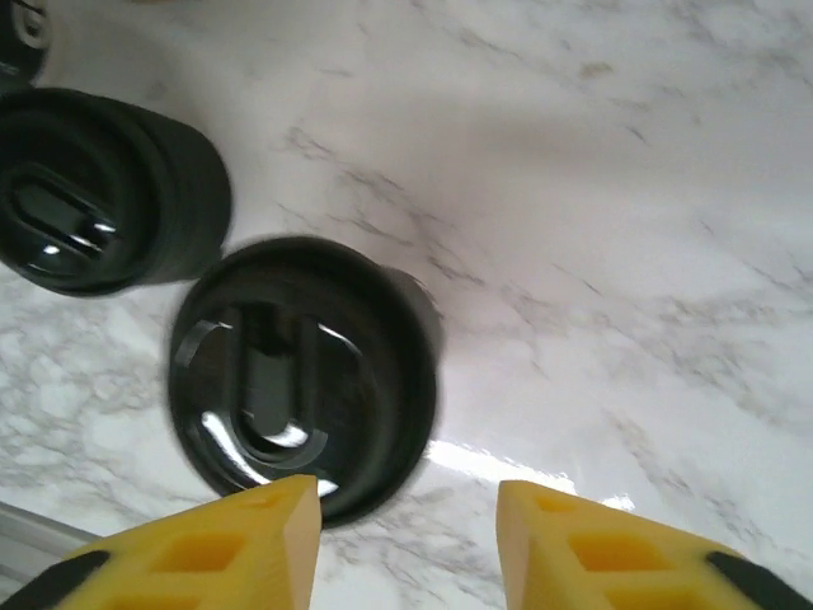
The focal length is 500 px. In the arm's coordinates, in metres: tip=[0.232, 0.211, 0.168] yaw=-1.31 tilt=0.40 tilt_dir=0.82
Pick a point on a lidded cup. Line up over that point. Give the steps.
Lidded cup: pixel (305, 376)
Going straight down, the gripper lands at: (481, 353)
Gap right in the picture ≈ -0.036 m
Gap up in the picture ≈ 0.015 m, ignoring height (the point only appears below the landing spot because of the viewpoint)
Picture right, in the arm's axes = (cos(yaw), sin(yaw)) = (cos(-1.31), sin(-1.31)) = (0.258, -0.966)
Picture up, in the arm's axes = (-sin(yaw), cos(yaw)) = (0.966, 0.258)
Move = gap right × picture right + gap up × picture up = -0.036 × (0.258, -0.966) + 0.015 × (0.966, 0.258) = (0.005, 0.039) m
Target = tip + move = (0.232, 0.211) + (0.005, 0.039) = (0.237, 0.250) m
Length of the move = √(0.005² + 0.039²) = 0.039 m
Lined up already (within 0.02 m)? 0.039 ≥ 0.02, so no
